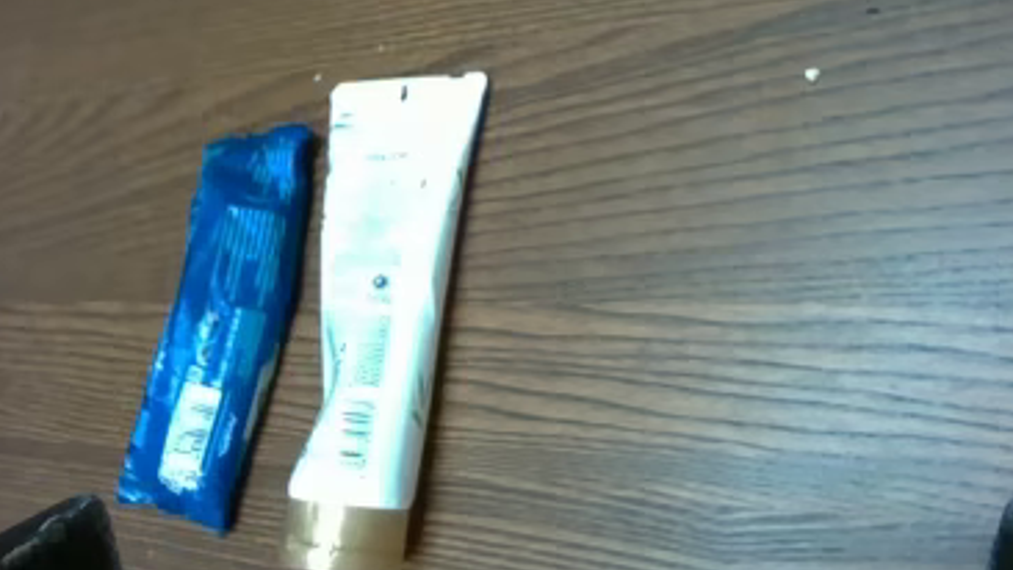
Prompt: Can u tell how long the blue packet is
Response: ~7.1 inches.

Prompt: 4 inches wide hole, the blue packet pass or not
True or false?
Response: True.

Prompt: Depth of the blue packet from the viewer?
Response: ~15.4 inches.

